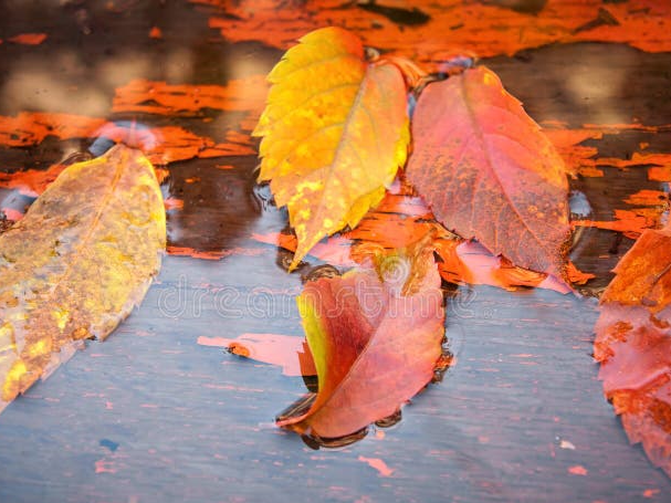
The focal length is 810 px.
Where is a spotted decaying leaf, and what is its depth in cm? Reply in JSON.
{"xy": [65, 273], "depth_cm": 20.1}
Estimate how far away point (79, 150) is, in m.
0.23
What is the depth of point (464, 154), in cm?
21.0
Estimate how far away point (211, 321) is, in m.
0.21
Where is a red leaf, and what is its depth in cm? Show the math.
Pixel: (491, 169)
Edges: (433, 83), (559, 273)
Size in pixels = √((559 - 433)² + (273 - 83)²) = 228 px
Physical size ≈ 5.9 cm
Depth = focal length · physical size / size in pixels = 810 · 5.9 / 228 = 21.0 cm
